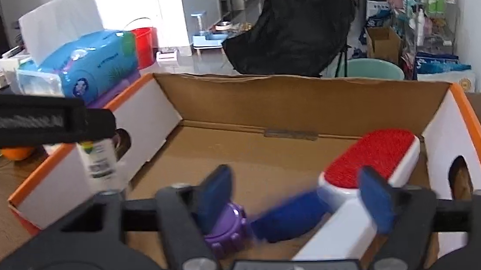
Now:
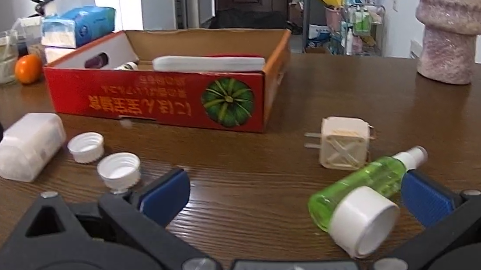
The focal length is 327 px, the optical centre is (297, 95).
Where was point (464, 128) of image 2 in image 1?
out of view
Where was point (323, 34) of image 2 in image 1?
[384, 11]
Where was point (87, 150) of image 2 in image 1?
out of view
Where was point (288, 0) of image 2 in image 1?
out of view
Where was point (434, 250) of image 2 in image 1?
on the gripper
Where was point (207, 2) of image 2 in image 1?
out of view
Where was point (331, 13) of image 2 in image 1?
out of view
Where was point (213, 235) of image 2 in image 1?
out of view
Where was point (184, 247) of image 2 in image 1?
on the gripper
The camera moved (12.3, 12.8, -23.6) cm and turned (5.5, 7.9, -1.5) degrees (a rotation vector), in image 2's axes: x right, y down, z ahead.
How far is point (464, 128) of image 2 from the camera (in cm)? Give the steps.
In image 1: out of view, so can't triangulate
Estimated depth ~ 37.5 cm
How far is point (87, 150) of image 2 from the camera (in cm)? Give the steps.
In image 1: out of view, so can't triangulate
Estimated depth ~ 28.1 cm
